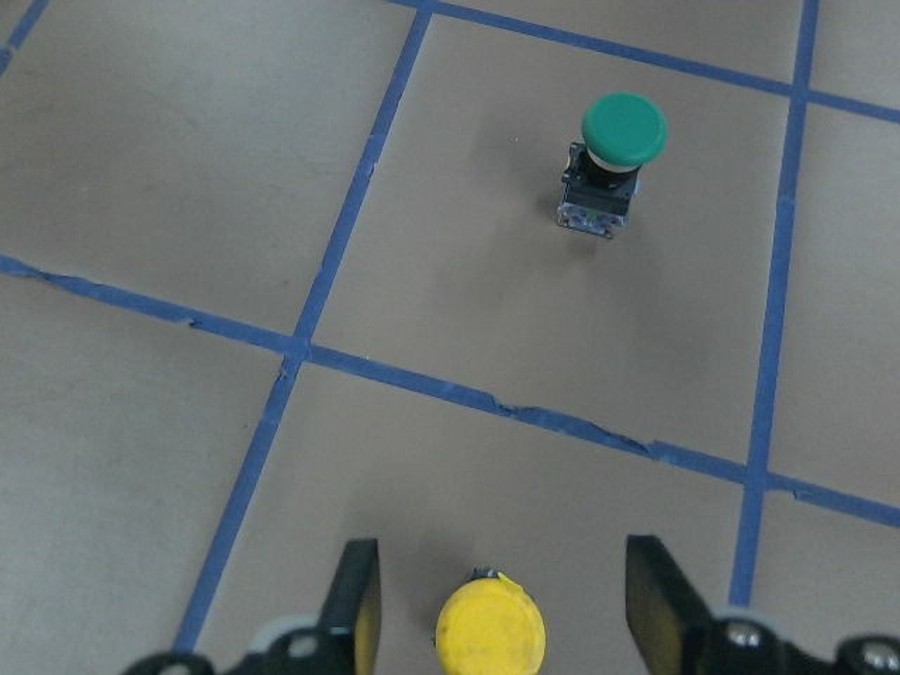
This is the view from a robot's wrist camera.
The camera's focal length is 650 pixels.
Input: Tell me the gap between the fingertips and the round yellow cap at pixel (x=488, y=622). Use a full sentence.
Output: The straight-line distance between the gripper tips and the round yellow cap at pixel (x=488, y=622) is 8.1 cm.
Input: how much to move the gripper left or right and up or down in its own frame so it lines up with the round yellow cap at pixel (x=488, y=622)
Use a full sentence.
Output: The sideways and vertical offset from the gripper's axis to the round yellow cap at pixel (x=488, y=622) is 0.1 cm right and 5.0 cm down.
